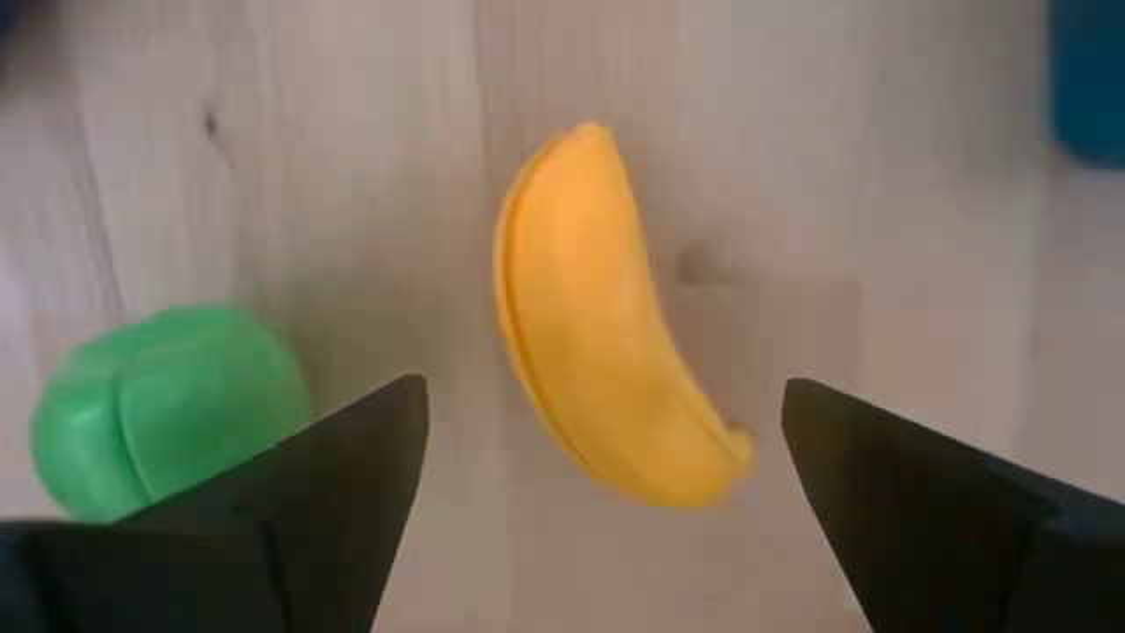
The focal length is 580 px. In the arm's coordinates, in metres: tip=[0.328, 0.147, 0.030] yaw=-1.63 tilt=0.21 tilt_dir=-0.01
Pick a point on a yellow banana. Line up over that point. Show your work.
Yellow banana: at (598, 317)
Spot straight below the gripper: (610, 395)
Offset right in the image ≈ -0.003 m
Offset up in the image ≈ 0.017 m
Image right, in the arm's axes = (cos(yaw), sin(yaw)) = (cos(-1.63), sin(-1.63)) = (-0.059, -0.998)
Image up, in the arm's axes = (-sin(yaw), cos(yaw)) = (0.998, -0.059)
Move = offset right * image right + offset up * image up = -0.003 * (-0.059, -0.998) + 0.017 * (0.998, -0.059) = (0.017, 0.002) m
New position = tip + move = (0.328, 0.147) + (0.017, 0.002) = (0.345, 0.149) m
Distance to move = sqrt(0.017^2 + 0.002^2) = 0.017 m
Lined up to begin with (within 0.02 m)? 0.017 < 0.02, so yes
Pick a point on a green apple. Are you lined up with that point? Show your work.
Green apple: at (167, 405)
Spot straight below the gripper: (610, 395)
Offset right in the image ≈ -0.085 m
Offset up in the image ≈ 0.002 m
Image right, in the arm's axes = (cos(yaw), sin(yaw)) = (cos(-1.63), sin(-1.63)) = (-0.059, -0.998)
Image up, in the arm's axes = (-sin(yaw), cos(yaw)) = (0.998, -0.059)
Move = offset right * image right + offset up * image up = -0.085 * (-0.059, -0.998) + 0.002 * (0.998, -0.059) = (0.007, 0.085) m
New position = tip + move = (0.328, 0.147) + (0.007, 0.085) = (0.335, 0.232) m
Distance to move = sqrt(0.007^2 + 0.085^2) = 0.085 m
Lined up (within 0.02 m)? 0.085 >= 0.02, so no
